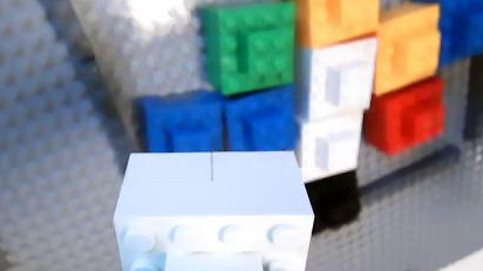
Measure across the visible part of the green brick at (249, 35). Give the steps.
Physical span: about 3.0 cm
Edge pixels: (247, 5), (254, 89)
Span in pixels = sqrt((254 - 247)^2 + (89 - 5)^2) = 84 px
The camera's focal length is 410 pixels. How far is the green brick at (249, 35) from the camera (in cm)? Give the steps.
Distance = focal length * physical span / span in pixels = 410 * 3.0 / 84 = 14.6 cm
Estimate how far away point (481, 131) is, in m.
0.241
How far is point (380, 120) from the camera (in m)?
0.196
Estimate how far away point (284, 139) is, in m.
0.164
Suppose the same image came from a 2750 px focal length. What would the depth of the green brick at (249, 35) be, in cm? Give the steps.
Distance = focal length * physical span / span in pixels = 2750 * 3.0 / 84 = 98.2 cm
